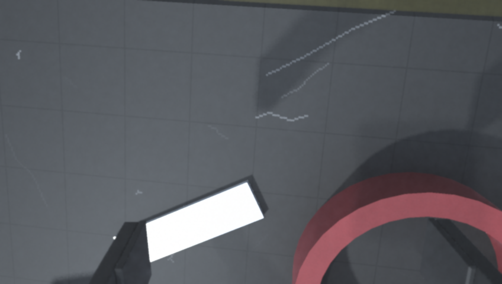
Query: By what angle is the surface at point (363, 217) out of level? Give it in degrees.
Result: 0°
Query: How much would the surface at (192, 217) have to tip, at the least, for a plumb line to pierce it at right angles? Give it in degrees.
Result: 0°
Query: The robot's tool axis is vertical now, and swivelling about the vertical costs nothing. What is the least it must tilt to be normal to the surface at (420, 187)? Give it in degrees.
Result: 90°
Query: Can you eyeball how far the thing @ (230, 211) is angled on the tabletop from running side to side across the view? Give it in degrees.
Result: 25°
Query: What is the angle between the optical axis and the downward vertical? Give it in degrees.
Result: 14°
